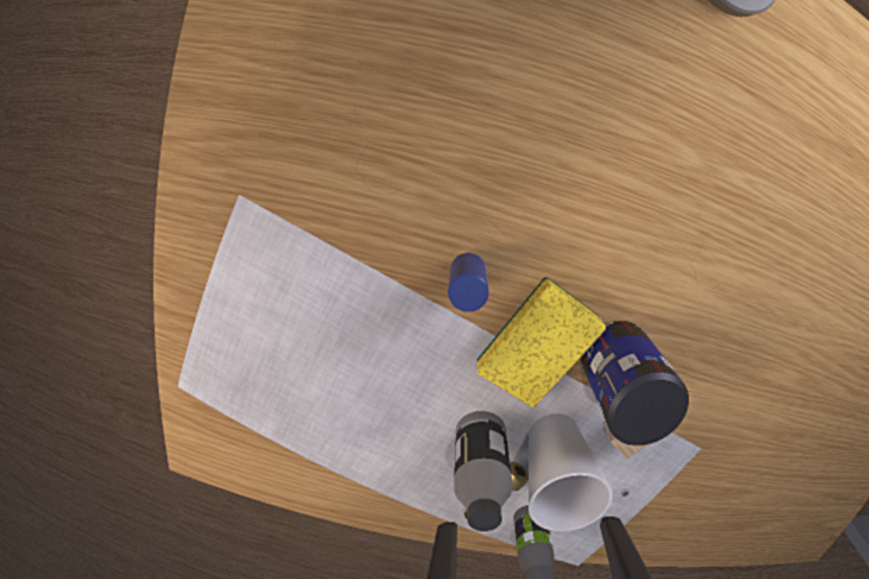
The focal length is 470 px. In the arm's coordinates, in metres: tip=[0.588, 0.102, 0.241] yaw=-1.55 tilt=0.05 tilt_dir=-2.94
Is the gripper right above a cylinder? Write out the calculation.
Cylinder: at (467, 282)
Where the gripper would land: (486, 246)
Error right in the image ≈ -0.017 m
Error up in the image ≈ -0.012 m
Image right, in the arm's axes = (cos(yaw), sin(yaw)) = (cos(-1.55), sin(-1.55)) = (0.021, -1.000)
Image up, in the arm's axes = (-sin(yaw), cos(yaw)) = (1.000, 0.021)
Move = error right × image right + error up × image up = -0.017 × (0.021, -1.000) + (-0.012) × (1.000, 0.021) = (-0.012, 0.017) m
New position = tip + move = (0.588, 0.102) + (-0.012, 0.017) = (0.576, 0.119) m
Distance to move = √((-0.012)² + 0.017²) = 0.021 m
Lined up (within 0.02 m)? 0.021 ≥ 0.02, so no
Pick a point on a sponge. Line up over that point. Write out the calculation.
Sponge: at (540, 343)
Where the gripper would land: (486, 246)
Error right in the image ≈ 0.049 m
Error up in the image ≈ -0.083 m
Image right, in the arm's axes = (cos(yaw), sin(yaw)) = (cos(-1.55), sin(-1.55)) = (0.021, -1.000)
Image up, in the arm's axes = (-sin(yaw), cos(yaw)) = (1.000, 0.021)
Move = error right × image right + error up × image up = 0.049 × (0.021, -1.000) + (-0.083) × (1.000, 0.021) = (-0.082, -0.051) m
New position = tip + move = (0.588, 0.102) + (-0.082, -0.051) = (0.506, 0.051) m
Distance to move = √((-0.082)² + (-0.051)²) = 0.097 m
Lined up before moving (within 0.02 m)? 0.097 ≥ 0.02, so no
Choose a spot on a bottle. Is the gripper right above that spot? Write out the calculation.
Bottle: at (481, 469)
Where the gripper would land: (486, 246)
Error right in the image ≈ -0.005 m
Error up in the image ≈ -0.177 m
Image right, in the arm's axes = (cos(yaw), sin(yaw)) = (cos(-1.55), sin(-1.55)) = (0.021, -1.000)
Image up, in the arm's axes = (-sin(yaw), cos(yaw)) = (1.000, 0.021)
Move = error right × image right + error up × image up = -0.005 × (0.021, -1.000) + (-0.177) × (1.000, 0.021) = (-0.177, 0.001) m
New position = tip + move = (0.588, 0.102) + (-0.177, 0.001) = (0.411, 0.103) m
Distance to move = √((-0.177)² + 0.001²) = 0.177 m
Lined up (within 0.02 m)? 0.177 ≥ 0.02, so no
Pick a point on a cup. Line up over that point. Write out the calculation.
Cup: at (561, 459)
Where the gripper would land: (486, 246)
Error right in the image ≈ 0.067 m
Error up in the image ≈ -0.173 m
Image right, in the arm's axes = (cos(yaw), sin(yaw)) = (cos(-1.55), sin(-1.55)) = (0.021, -1.000)
Image up, in the arm's axes = (-sin(yaw), cos(yaw)) = (1.000, 0.021)
Move = error right × image right + error up × image up = 0.067 × (0.021, -1.000) + (-0.173) × (1.000, 0.021) = (-0.172, -0.071) m
New position = tip + move = (0.588, 0.102) + (-0.172, -0.071) = (0.416, 0.031) m
Distance to move = √((-0.172)² + (-0.071)²) = 0.186 m
Lined up before moving (within 0.02 m)? 0.186 ≥ 0.02, so no
